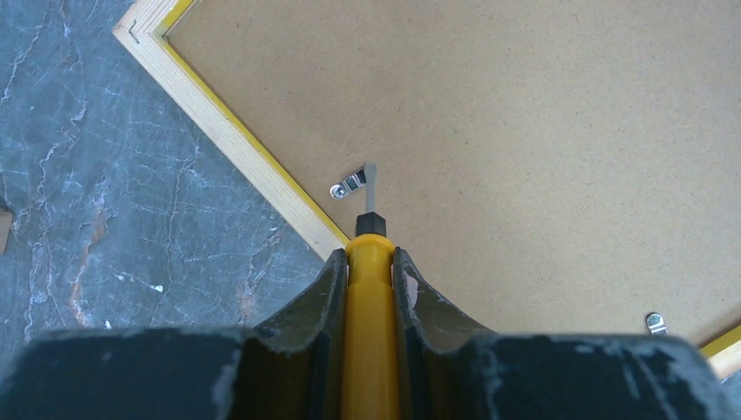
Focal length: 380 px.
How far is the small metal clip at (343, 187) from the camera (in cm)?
20.0
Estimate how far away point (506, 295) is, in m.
0.206
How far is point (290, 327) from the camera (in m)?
0.076
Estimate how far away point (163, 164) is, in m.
0.213
